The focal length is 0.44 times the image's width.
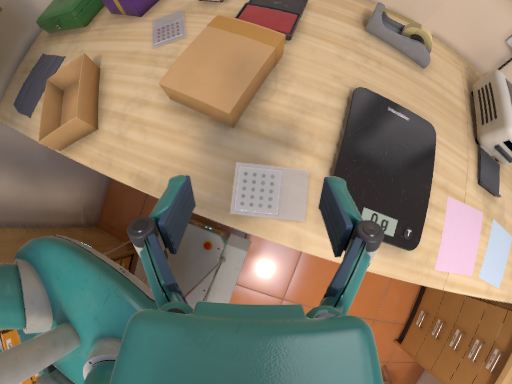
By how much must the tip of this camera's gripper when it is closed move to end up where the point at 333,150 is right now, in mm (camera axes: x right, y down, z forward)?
(110, -62, 166)

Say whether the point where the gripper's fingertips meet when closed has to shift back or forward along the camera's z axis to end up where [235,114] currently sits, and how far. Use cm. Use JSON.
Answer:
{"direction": "forward", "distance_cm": 14.5}

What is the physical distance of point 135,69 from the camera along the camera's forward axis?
12.85 inches

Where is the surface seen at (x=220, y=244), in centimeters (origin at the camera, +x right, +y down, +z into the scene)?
(-15.0, 22.2, 92.1)

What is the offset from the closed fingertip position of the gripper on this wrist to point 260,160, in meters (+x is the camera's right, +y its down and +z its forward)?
(0.006, -0.046, 0.166)

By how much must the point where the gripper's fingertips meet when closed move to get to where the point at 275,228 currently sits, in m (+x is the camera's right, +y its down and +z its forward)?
(0.025, 0.045, 0.156)

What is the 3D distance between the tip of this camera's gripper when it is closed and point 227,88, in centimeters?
18.8

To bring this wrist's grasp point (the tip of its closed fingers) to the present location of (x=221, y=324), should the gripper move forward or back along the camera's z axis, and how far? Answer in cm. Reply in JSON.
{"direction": "back", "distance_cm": 8.6}

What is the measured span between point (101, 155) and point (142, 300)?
245mm

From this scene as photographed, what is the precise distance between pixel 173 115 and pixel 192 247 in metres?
0.72

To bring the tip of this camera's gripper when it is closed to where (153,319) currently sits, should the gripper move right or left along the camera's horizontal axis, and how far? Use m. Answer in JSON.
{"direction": "left", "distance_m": 0.028}

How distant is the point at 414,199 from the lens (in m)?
0.28

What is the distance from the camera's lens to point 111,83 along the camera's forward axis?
12.79 inches

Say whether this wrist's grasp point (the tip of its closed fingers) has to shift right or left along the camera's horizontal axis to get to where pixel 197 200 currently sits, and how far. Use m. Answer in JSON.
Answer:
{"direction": "left", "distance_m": 0.080}

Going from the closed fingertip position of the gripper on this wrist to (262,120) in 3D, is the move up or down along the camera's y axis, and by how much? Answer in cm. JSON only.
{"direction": "up", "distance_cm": 10.5}

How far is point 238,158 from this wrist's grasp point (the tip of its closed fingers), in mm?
176

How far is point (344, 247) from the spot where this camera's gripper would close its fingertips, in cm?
6.0

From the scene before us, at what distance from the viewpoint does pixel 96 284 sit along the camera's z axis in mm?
270

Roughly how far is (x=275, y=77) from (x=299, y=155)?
0.13m

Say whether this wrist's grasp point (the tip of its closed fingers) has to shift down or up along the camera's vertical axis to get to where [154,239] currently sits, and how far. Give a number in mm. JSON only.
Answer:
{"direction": "down", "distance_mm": 18}
